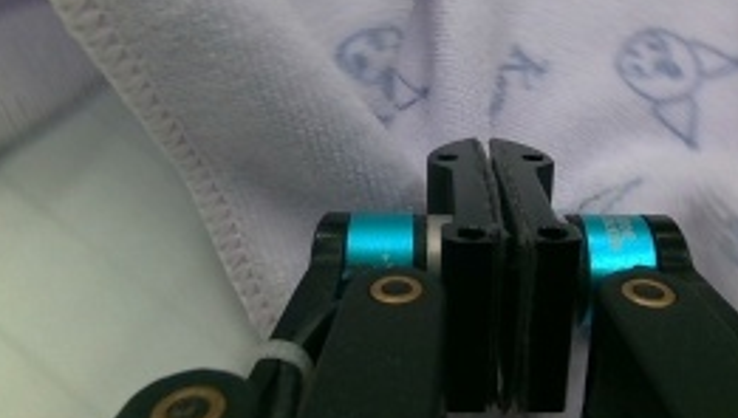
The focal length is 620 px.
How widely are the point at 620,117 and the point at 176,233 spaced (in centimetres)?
8.4

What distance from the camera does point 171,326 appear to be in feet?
0.363

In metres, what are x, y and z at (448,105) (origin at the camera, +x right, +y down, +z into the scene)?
(0.015, -0.019, 0.112)

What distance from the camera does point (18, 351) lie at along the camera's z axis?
110 millimetres

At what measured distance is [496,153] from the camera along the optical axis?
9.6cm

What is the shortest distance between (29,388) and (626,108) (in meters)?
0.115

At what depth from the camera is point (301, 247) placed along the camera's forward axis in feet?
0.318

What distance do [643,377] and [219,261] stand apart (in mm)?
67

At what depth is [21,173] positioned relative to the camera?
0.124 metres

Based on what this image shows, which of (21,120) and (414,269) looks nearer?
(414,269)

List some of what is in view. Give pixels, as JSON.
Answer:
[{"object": "stitched hem", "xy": [179, 151]}]

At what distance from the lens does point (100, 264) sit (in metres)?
0.116

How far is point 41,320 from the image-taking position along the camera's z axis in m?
0.112

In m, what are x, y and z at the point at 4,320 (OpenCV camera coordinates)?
(-0.062, 0.019, 0.113)

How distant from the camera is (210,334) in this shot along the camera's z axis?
0.107 metres

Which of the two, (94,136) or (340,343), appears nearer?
(340,343)

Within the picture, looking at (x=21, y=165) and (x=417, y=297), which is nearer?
(x=417, y=297)

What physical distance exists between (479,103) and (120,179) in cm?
7.0
